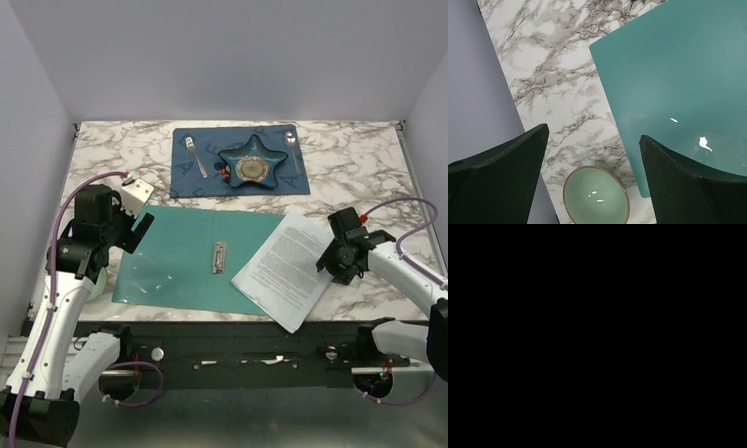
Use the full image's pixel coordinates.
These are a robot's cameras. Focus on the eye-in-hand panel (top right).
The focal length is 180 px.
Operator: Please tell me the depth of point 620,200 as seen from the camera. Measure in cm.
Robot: Around 31.5 cm.
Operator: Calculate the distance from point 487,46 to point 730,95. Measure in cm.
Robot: Approximately 57.1 cm.
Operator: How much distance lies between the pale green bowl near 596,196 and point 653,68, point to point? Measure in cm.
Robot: 25.8 cm or so.
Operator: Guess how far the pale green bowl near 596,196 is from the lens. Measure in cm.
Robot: It's 34.5 cm away.
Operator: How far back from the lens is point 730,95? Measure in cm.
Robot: About 27.1 cm from the camera.
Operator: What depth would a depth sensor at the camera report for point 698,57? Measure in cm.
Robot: It's about 28.6 cm away.
